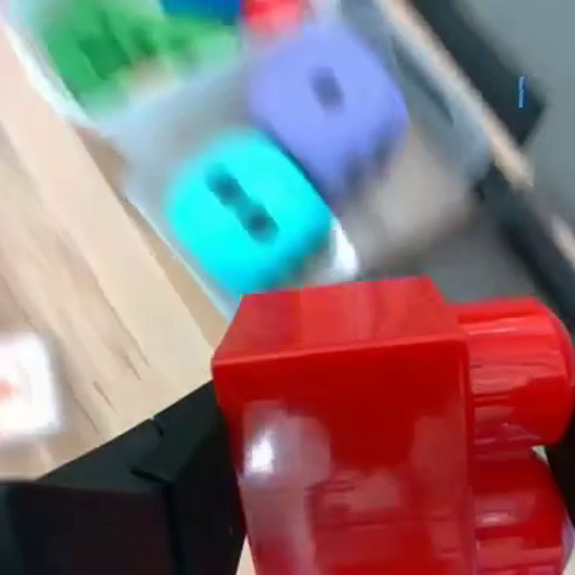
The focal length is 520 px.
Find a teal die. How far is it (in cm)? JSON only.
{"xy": [249, 218], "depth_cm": 29.7}
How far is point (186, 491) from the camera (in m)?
0.064
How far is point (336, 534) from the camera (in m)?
0.084
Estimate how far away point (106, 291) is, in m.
0.372
